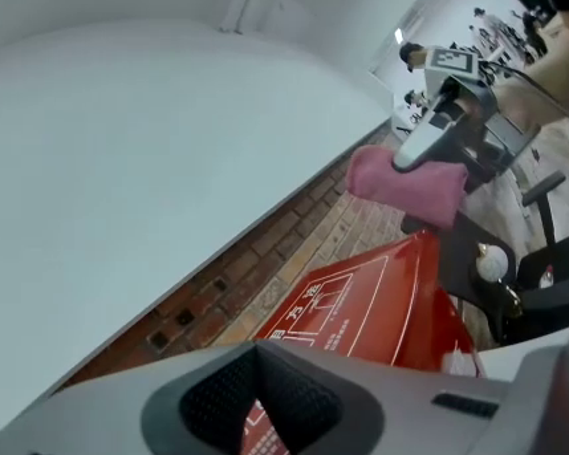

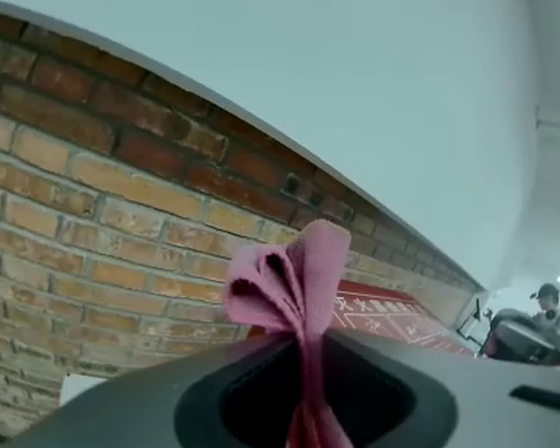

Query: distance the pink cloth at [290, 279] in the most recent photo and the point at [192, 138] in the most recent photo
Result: 33.9 cm
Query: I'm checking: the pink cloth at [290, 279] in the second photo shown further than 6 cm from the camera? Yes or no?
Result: yes
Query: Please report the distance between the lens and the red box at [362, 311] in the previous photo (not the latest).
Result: 15.4 cm
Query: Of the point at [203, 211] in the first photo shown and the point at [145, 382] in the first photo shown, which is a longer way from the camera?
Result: the point at [203, 211] in the first photo shown
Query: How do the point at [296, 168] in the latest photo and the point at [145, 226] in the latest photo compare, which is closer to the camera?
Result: the point at [145, 226] in the latest photo
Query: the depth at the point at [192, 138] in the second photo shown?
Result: 35.6 cm
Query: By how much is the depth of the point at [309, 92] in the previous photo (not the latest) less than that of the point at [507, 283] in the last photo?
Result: 96.1 cm
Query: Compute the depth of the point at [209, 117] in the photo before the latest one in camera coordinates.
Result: 55.6 cm
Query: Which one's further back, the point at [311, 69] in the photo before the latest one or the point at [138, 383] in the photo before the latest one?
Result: the point at [311, 69] in the photo before the latest one
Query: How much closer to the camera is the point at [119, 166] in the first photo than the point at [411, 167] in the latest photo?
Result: 6.8 cm
